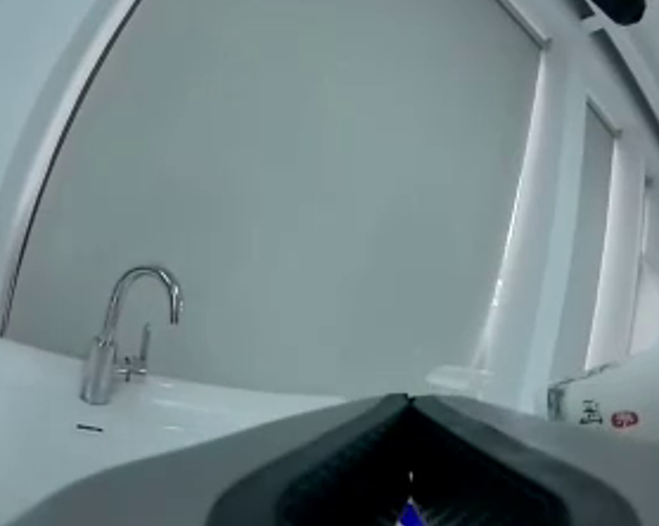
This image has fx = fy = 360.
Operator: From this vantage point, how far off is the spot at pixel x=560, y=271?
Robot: The depth is 1.36 meters.
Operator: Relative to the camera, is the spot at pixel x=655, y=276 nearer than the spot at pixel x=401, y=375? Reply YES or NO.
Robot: NO
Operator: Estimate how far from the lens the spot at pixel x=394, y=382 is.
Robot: 1.19 meters from the camera.
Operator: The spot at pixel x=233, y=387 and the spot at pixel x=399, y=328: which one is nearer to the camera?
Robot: Closer: the spot at pixel x=233, y=387
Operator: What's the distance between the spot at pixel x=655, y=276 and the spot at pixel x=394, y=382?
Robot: I'd say 2.65 meters.
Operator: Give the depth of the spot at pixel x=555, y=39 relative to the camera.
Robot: The depth is 1.45 meters.
